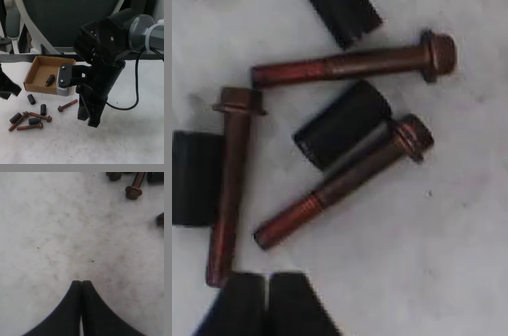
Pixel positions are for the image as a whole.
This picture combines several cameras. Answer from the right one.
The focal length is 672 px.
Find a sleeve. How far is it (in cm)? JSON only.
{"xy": [190, 179], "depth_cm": 23.4}
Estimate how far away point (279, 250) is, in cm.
25.4
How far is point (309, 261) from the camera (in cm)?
25.5
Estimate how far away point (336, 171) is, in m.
0.25
